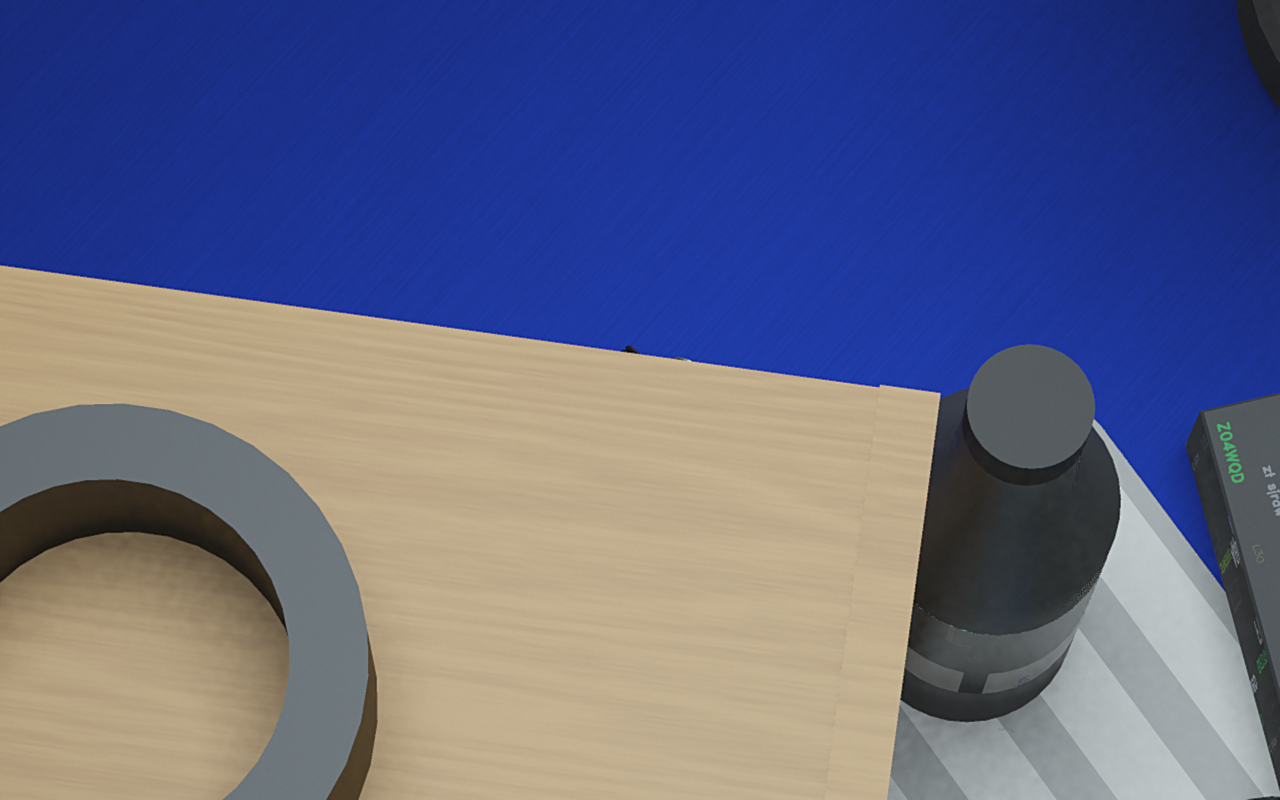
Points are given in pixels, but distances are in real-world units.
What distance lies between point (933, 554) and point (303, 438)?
22.9cm

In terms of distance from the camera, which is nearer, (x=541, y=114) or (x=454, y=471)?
(x=454, y=471)

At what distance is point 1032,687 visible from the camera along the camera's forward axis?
143.8 cm

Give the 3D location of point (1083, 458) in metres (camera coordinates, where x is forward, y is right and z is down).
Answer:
(1.302, 0.109, 0.014)

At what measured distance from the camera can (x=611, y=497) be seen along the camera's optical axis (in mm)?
1139

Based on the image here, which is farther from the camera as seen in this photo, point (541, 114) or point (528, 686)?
point (541, 114)

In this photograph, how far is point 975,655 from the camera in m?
1.375

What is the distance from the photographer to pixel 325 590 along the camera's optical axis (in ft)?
3.558

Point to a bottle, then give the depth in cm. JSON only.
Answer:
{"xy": [1008, 536], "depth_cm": 129.7}

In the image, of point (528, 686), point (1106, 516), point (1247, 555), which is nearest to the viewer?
point (528, 686)

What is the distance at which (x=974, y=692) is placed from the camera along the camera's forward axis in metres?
1.420

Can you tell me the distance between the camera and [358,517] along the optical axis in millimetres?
1138

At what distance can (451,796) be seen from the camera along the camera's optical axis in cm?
112.3

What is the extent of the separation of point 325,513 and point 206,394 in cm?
3.7

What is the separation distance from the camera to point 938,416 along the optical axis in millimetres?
1322

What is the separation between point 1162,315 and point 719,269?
0.409 feet

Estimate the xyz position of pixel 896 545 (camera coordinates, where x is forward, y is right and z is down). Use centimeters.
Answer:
(113.7, 5.5, 3.1)

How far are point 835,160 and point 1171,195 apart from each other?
0.312 ft
